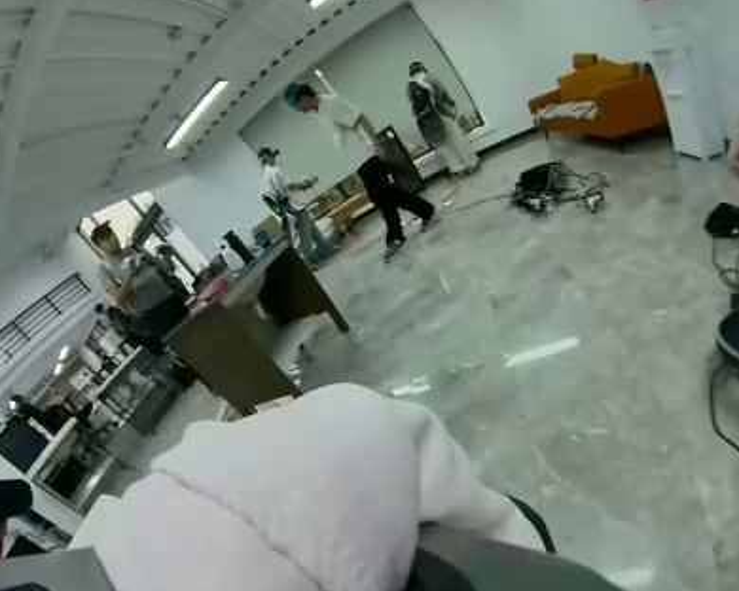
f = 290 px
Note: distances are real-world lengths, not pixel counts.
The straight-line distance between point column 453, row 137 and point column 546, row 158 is 1.2 meters.
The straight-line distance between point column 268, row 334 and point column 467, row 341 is 1.1 meters.
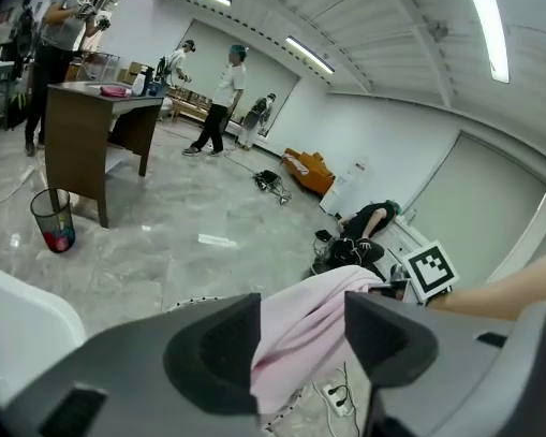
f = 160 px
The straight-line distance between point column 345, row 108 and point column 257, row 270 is 4.3 meters.
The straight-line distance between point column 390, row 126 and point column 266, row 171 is 2.5 meters.
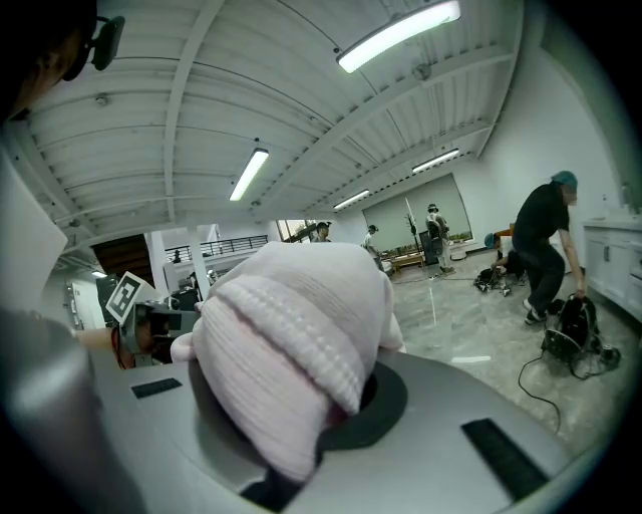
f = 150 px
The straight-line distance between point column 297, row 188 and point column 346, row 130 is 1.9 meters.
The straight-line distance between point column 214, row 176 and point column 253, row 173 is 0.8 meters.
